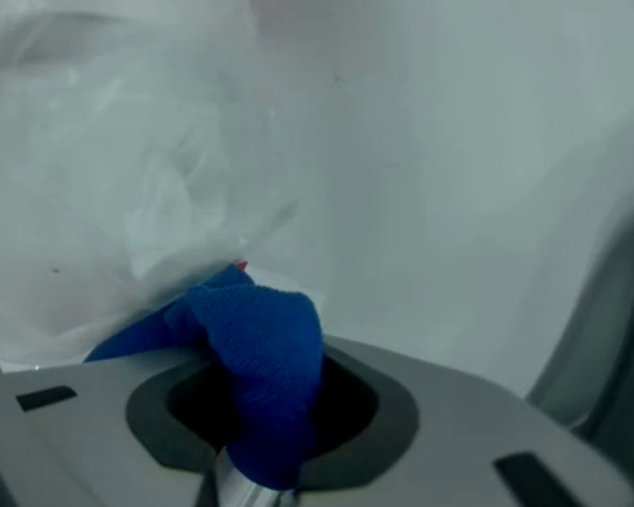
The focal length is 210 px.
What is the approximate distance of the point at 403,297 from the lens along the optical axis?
18.6cm

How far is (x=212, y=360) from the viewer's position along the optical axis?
0.232 feet

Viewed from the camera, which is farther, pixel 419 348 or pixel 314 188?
pixel 419 348

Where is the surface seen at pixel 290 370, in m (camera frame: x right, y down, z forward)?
(-0.008, 0.043, 0.073)

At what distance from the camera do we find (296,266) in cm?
19.4

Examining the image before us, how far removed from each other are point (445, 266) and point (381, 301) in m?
0.063

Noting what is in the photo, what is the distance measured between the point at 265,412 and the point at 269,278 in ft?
0.425

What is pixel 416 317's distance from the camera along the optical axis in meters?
0.191

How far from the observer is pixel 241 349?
7.1cm

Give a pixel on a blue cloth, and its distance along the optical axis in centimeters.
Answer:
(262, 353), 7.1 centimeters

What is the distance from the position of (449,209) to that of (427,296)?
7.6 cm

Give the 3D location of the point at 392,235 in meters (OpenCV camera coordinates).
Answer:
(0.059, -0.013, 0.165)

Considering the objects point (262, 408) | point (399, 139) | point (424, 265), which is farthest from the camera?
point (424, 265)

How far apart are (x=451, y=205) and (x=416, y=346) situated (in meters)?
0.142

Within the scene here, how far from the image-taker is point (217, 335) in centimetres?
7.3

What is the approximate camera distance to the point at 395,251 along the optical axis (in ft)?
0.557

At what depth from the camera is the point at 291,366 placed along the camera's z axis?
0.073 metres
